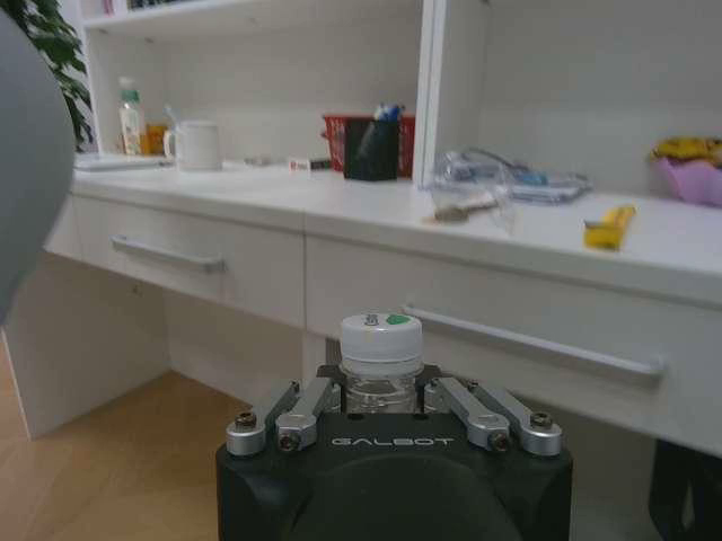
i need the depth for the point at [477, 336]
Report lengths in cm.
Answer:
41.3 cm
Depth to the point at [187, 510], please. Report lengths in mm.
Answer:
1023 mm
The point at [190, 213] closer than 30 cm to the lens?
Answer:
Nope
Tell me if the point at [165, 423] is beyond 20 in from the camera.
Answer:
Yep
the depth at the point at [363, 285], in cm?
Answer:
47.7 cm
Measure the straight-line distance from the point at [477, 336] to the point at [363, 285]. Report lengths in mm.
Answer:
132 mm
